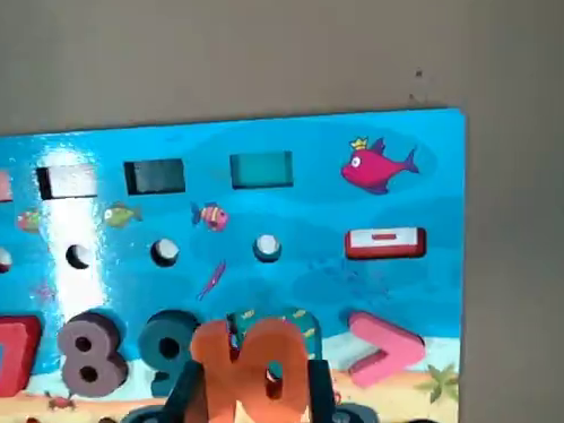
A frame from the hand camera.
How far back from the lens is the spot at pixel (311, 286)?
186 mm

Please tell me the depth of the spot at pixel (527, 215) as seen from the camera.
178 mm

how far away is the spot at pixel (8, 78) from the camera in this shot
183 mm

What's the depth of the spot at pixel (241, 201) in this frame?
181 mm

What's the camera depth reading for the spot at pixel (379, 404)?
194 mm

